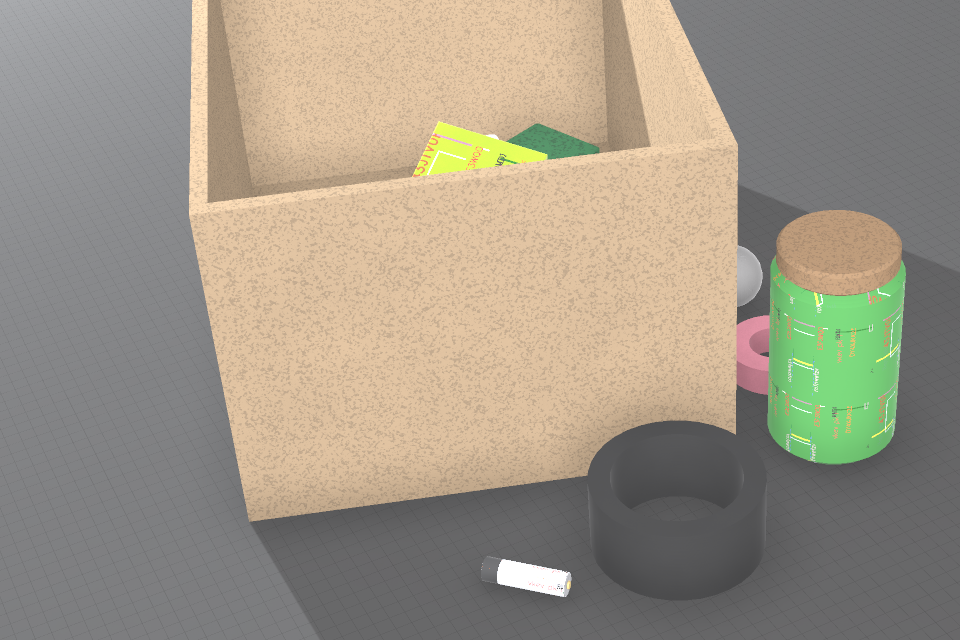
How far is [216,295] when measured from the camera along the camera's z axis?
1024mm

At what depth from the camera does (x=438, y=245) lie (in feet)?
3.354

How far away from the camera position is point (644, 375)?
1.092 m

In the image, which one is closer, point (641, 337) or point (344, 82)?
point (641, 337)

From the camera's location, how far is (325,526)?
1111 mm

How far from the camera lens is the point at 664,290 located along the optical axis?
1058 mm

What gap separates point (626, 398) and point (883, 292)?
163 mm

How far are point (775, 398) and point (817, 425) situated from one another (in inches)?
1.26

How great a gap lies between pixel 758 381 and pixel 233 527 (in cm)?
34.3

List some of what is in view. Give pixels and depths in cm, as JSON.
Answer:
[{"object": "battery", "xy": [526, 576], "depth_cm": 104.5}]

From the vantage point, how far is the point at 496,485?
1127 millimetres

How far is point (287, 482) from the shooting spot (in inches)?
43.53

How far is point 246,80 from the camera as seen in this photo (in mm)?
1383

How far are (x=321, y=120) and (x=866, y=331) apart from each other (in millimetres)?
516

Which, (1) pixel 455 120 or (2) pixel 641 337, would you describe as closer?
(2) pixel 641 337

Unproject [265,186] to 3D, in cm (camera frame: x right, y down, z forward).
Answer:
(-16.6, -10.4, 143.4)

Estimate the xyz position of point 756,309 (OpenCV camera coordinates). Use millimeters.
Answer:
(188, -7, 1258)

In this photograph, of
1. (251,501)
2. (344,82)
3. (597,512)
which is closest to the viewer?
(597,512)
